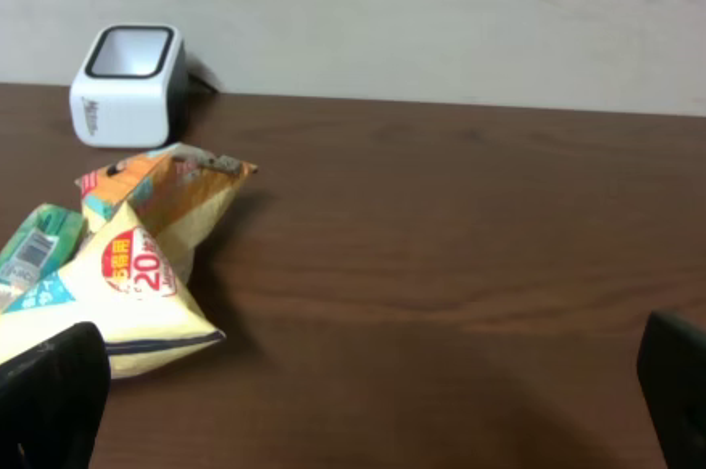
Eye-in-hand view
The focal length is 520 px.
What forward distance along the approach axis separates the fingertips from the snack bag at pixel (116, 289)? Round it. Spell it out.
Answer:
Five inches
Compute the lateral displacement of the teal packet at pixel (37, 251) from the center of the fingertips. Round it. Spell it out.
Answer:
Seven inches left
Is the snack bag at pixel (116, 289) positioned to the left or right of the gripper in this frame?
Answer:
Left
